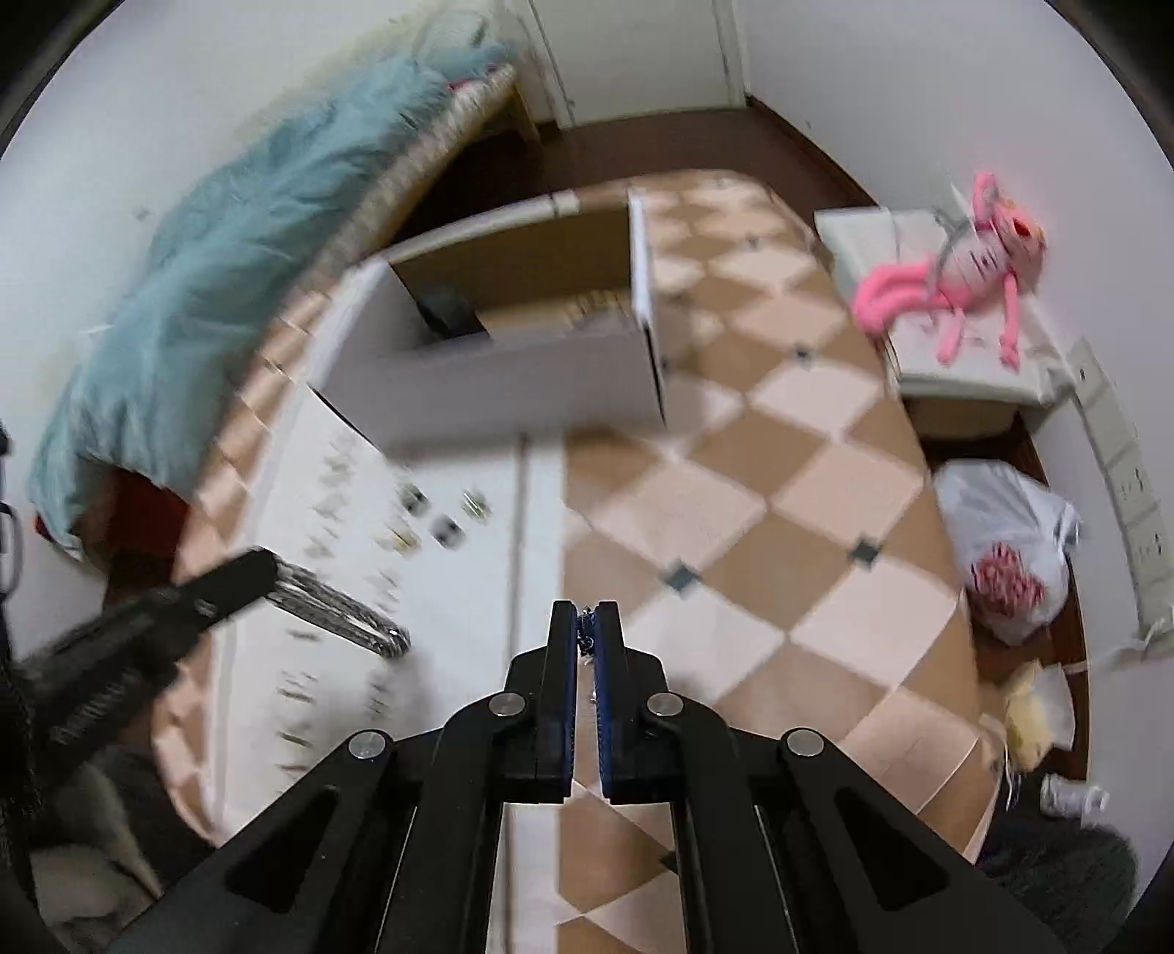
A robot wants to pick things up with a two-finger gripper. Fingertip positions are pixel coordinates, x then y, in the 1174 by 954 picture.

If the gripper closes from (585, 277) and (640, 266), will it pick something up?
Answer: No

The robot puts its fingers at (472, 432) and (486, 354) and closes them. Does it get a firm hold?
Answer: Yes

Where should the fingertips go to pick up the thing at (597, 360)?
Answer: [[620, 299], [680, 291]]

